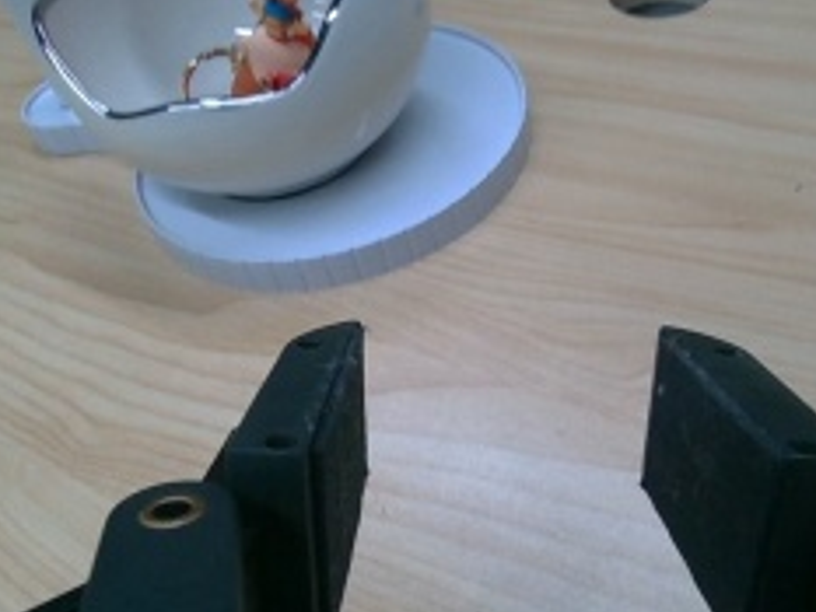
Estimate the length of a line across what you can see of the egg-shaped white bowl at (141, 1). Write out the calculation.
True size ≈ 12.2 cm
Edge pixels: (50, 68), (418, 68)
Apparent size = 418 − 50 = 368 px
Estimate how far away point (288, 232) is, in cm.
28.0
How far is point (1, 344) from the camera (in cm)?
28.9
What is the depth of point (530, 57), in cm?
35.5
